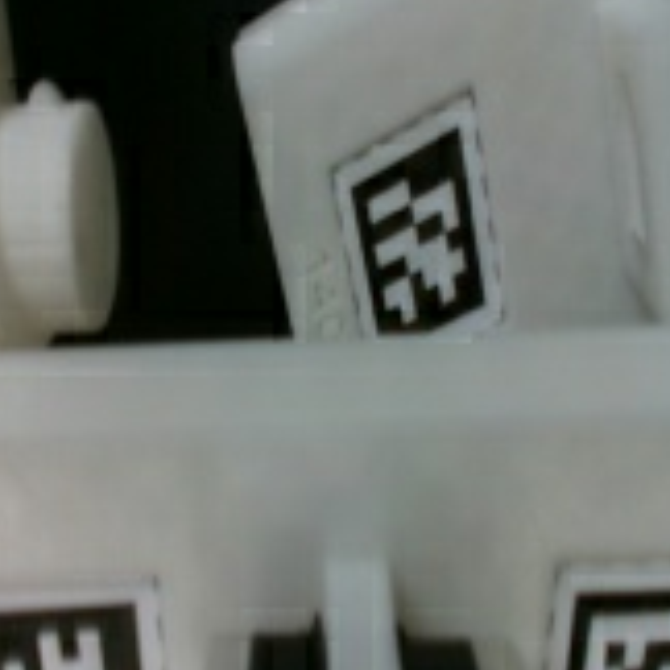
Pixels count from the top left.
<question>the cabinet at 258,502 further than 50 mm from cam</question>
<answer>Yes</answer>
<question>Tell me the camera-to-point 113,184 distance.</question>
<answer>108 mm</answer>
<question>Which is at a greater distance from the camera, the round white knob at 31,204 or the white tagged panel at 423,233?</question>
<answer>The white tagged panel</answer>
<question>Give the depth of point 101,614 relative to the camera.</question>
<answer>73 mm</answer>
